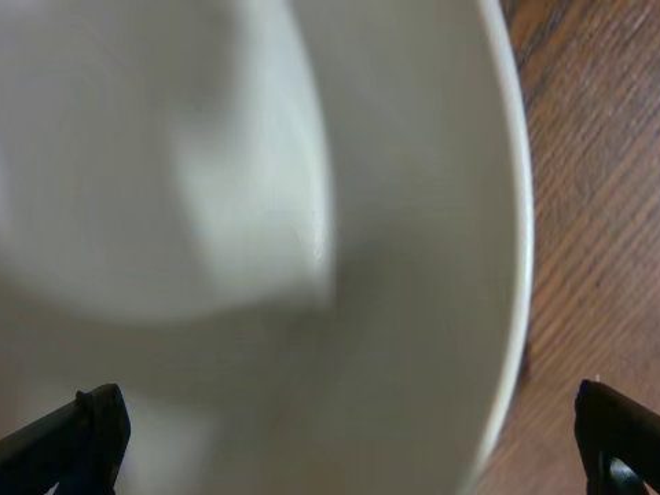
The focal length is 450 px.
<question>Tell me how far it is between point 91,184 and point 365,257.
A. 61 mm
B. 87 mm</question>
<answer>B.</answer>
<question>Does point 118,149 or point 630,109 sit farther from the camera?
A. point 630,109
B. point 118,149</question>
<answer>B.</answer>
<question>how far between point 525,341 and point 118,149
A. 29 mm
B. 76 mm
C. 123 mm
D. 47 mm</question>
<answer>C.</answer>
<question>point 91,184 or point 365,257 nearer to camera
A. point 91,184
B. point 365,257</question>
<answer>B.</answer>
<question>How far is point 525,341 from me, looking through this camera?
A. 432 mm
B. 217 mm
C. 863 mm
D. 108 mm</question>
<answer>D.</answer>
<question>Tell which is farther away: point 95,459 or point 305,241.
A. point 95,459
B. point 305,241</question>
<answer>B.</answer>
